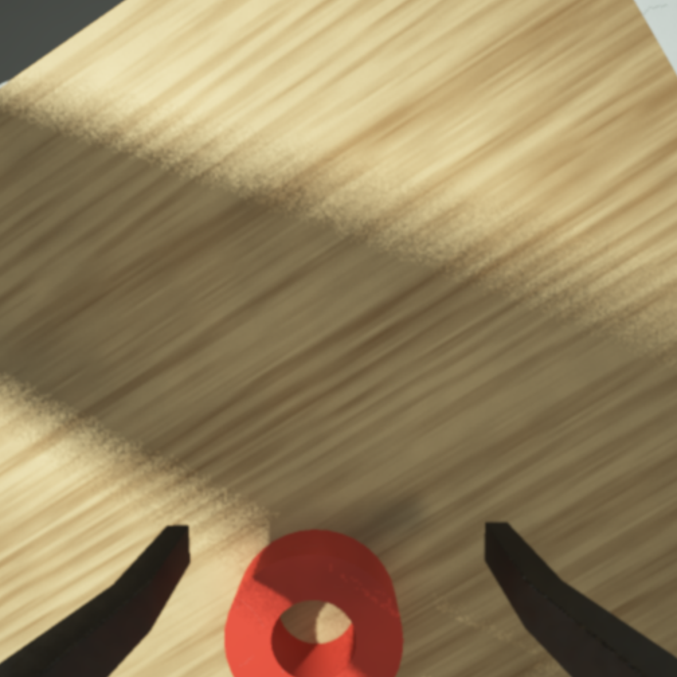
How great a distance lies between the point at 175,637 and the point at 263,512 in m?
0.067

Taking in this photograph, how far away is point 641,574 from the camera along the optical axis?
0.170 meters

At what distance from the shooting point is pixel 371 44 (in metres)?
0.164

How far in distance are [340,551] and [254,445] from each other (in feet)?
0.173

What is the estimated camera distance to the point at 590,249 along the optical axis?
16.6cm

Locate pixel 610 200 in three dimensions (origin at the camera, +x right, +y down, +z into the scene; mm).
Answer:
(106, -54, 165)

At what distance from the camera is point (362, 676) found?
153 mm

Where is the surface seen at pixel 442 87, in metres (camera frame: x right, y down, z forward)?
(0.040, -0.097, 0.164)

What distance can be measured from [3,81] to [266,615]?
1.458 metres

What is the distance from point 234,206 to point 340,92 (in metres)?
0.060

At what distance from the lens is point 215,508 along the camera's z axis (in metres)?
0.170

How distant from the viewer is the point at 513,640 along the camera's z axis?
17.1cm

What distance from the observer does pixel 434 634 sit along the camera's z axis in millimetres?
171

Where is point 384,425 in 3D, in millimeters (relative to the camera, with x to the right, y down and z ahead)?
(19, 35, 169)

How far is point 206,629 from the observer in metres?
0.172

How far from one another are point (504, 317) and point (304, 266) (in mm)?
82

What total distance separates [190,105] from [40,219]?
7.5cm

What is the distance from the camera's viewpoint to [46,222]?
0.548 feet
